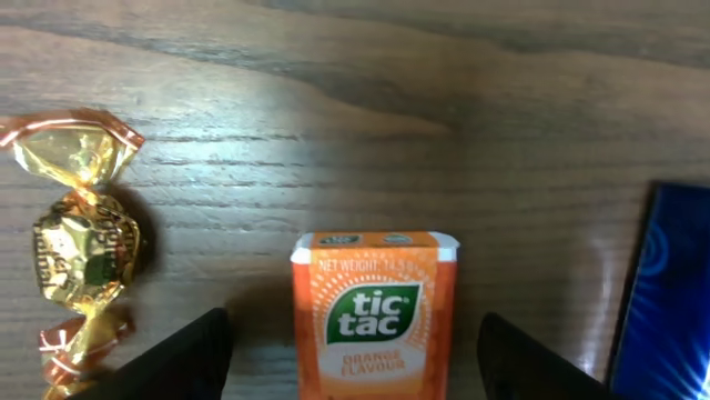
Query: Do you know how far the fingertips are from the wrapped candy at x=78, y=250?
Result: About 69 millimeters
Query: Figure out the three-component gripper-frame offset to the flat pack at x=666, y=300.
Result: Right by 82 millimeters / up by 11 millimeters / forward by 6 millimeters
